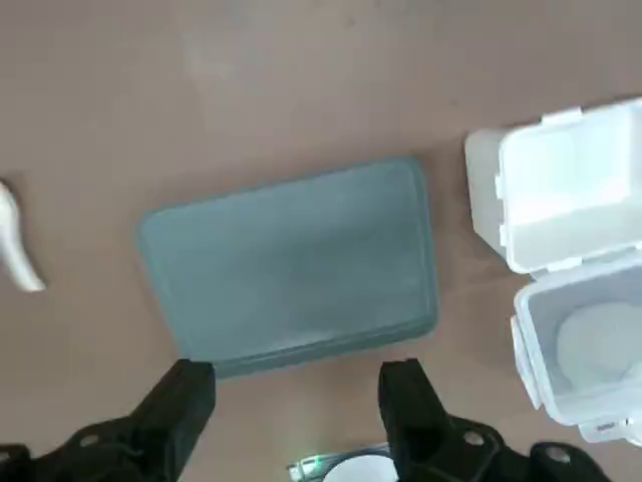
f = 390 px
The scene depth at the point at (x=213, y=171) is 452 mm.
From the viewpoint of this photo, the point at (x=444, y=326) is 546 mm away.
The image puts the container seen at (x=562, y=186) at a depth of 481 mm.
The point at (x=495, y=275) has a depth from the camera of 523 mm.
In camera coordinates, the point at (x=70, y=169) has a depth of 440 mm.
